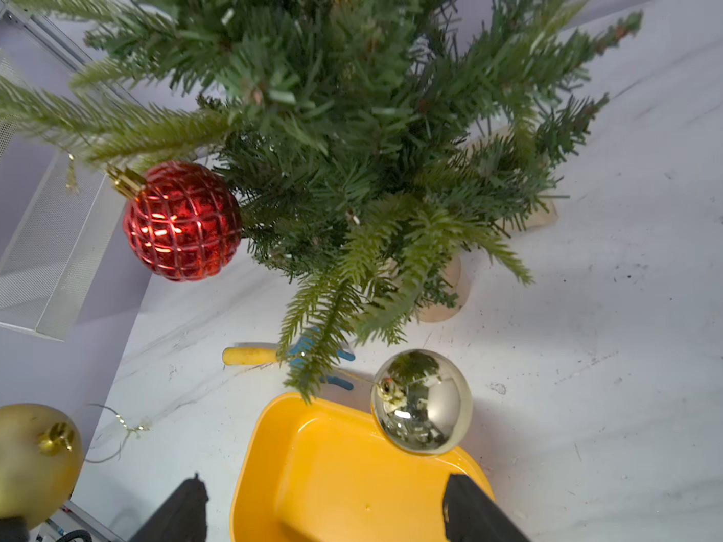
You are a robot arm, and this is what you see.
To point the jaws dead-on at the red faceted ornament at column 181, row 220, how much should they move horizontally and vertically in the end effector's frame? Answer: left 6.7 cm, up 4.7 cm
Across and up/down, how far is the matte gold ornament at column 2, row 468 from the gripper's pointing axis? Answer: left 14.8 cm, down 4.7 cm
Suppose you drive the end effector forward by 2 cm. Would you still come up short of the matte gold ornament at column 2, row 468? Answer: yes
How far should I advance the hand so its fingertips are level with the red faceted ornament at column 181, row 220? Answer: 9.6 cm
